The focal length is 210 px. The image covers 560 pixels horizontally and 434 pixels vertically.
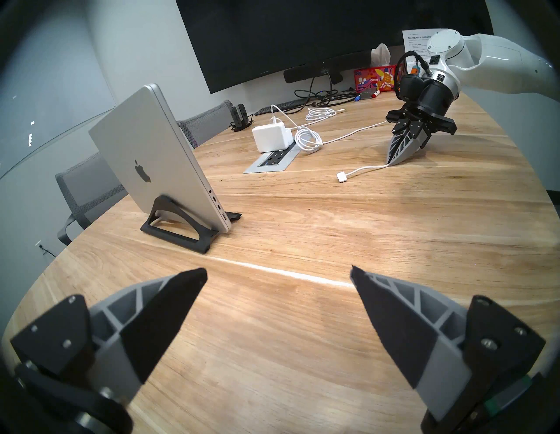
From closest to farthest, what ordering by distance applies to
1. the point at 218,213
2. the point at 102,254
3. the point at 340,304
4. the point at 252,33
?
the point at 340,304 → the point at 218,213 → the point at 102,254 → the point at 252,33

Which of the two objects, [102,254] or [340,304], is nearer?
[340,304]

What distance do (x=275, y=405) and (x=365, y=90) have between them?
1255 mm

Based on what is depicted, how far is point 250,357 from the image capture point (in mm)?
183

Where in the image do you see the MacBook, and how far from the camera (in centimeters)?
(145, 163), 32.1 centimeters

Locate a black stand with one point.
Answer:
(182, 233)

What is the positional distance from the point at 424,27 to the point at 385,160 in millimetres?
916

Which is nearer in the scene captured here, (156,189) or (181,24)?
(156,189)

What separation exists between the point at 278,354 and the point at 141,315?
15.3 centimetres

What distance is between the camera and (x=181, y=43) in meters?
1.303

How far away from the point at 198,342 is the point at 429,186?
375 mm

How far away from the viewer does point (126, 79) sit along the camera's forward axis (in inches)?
66.17

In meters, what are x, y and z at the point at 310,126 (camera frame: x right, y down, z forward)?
(0.115, -0.319, 0.745)

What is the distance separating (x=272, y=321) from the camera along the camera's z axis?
0.207 metres

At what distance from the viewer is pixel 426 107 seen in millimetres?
323

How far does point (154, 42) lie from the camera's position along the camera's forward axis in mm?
1356

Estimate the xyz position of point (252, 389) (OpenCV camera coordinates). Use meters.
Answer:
(-0.021, 0.145, 0.159)

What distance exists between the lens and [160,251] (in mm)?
361

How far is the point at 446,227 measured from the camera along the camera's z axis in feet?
0.772
